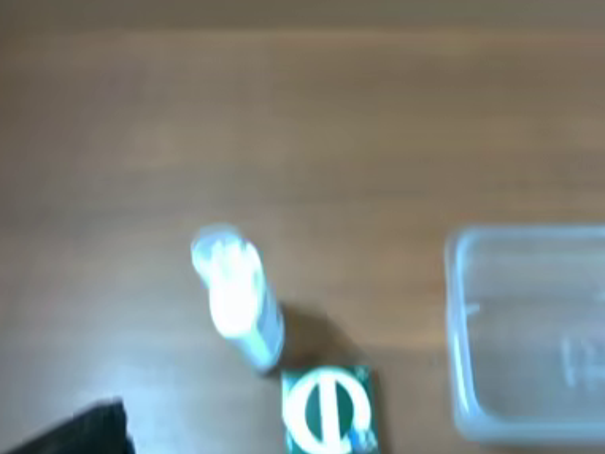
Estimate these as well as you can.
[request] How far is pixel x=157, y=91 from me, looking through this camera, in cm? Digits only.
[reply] 58
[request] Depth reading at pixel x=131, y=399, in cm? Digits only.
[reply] 40
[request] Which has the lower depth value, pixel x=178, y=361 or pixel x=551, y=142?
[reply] pixel x=178, y=361
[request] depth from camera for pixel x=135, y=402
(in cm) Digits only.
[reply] 40
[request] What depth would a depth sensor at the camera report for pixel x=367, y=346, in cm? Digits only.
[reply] 40
